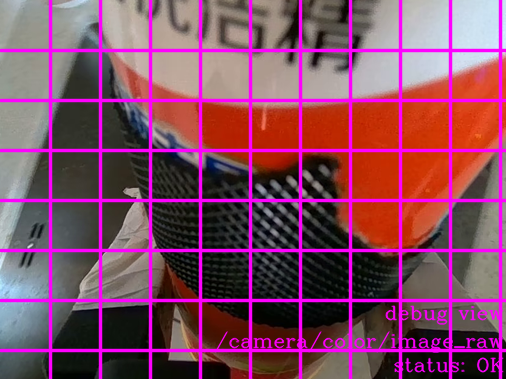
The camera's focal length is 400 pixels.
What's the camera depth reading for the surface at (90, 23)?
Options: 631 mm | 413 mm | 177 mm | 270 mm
413 mm
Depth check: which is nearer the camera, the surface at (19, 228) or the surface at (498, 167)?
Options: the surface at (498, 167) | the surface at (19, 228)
the surface at (498, 167)
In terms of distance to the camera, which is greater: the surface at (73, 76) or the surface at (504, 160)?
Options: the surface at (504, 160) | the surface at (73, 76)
the surface at (73, 76)
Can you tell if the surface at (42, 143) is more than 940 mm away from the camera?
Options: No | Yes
No
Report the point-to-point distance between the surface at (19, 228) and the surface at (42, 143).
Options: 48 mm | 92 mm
92 mm
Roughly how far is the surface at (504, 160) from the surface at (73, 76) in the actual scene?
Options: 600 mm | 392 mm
392 mm
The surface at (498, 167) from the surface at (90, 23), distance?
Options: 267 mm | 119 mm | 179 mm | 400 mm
400 mm
